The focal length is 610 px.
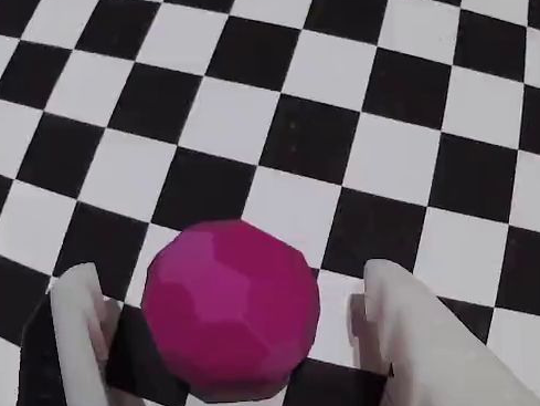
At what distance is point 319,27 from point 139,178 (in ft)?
0.20

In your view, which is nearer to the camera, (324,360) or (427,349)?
(427,349)

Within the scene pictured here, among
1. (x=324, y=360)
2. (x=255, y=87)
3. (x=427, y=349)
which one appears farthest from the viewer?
(x=255, y=87)

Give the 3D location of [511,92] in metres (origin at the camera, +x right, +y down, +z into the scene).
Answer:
(0.063, -0.029, 0.146)

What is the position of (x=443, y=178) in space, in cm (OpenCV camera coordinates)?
(4.1, -0.6, 13.9)

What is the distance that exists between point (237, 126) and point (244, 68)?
0.054 feet

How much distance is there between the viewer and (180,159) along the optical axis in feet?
0.47

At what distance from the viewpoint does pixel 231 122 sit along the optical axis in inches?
5.77

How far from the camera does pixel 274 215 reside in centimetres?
13.8

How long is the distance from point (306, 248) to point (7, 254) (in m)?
0.07

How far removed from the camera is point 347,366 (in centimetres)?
12.7

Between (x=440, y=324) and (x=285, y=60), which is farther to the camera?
(x=285, y=60)

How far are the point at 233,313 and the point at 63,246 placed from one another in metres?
0.06

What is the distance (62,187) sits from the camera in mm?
143

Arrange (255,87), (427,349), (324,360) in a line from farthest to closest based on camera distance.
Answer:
(255,87) → (324,360) → (427,349)

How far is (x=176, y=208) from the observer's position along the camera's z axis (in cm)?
14.0

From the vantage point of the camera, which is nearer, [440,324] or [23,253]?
[440,324]

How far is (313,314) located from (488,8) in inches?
4.07

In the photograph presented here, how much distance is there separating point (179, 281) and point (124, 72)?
73 mm

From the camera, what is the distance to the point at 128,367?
12.8cm

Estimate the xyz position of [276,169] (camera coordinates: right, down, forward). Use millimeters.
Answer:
(2, -8, 142)

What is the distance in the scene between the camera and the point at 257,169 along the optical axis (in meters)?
0.14

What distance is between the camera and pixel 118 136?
147 mm
